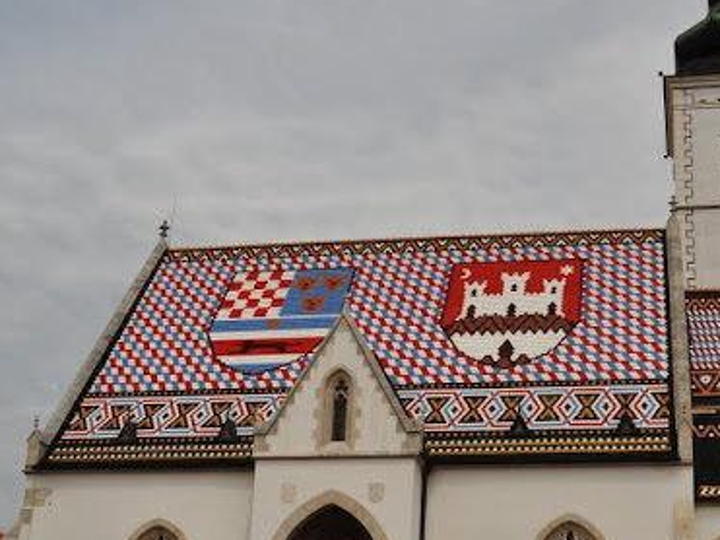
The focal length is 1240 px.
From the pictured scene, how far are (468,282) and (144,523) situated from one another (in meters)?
10.8

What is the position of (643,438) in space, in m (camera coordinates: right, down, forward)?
(6.70, 3.98, 28.72)

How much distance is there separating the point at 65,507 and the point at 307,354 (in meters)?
7.23

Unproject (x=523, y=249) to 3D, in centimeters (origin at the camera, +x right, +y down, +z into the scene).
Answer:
(468, -59, 3549)

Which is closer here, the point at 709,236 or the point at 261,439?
the point at 261,439

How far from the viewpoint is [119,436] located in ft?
107

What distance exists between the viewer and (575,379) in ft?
101

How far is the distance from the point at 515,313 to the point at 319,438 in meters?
6.80

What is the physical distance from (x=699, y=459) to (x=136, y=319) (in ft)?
54.3

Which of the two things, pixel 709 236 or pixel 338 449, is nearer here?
pixel 338 449

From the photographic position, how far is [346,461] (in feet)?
97.0

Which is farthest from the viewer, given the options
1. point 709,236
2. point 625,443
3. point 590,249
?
point 709,236

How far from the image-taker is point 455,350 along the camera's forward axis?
3265cm

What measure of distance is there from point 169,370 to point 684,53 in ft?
89.4

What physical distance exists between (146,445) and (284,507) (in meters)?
4.54

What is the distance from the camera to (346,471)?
96.7 feet

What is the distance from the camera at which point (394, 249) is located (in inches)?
1453

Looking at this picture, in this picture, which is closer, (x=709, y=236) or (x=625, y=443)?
(x=625, y=443)

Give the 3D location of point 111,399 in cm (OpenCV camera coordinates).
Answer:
(-654, 345, 3373)

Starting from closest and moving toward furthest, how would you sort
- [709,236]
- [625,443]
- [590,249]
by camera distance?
[625,443]
[590,249]
[709,236]

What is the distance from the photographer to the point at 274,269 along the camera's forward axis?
37215mm

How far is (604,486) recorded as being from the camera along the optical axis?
28.5m

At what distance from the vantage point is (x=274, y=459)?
30001 millimetres
